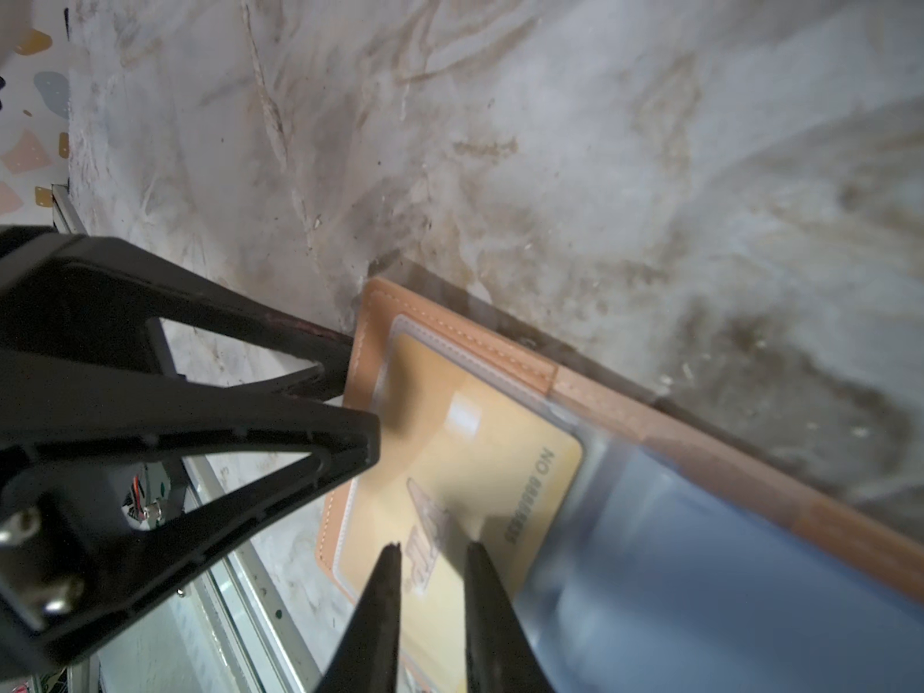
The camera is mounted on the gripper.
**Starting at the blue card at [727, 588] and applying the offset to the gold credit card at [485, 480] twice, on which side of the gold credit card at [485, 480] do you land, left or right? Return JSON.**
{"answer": "left"}

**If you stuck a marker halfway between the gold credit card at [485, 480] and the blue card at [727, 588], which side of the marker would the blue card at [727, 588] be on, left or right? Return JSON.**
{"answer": "right"}

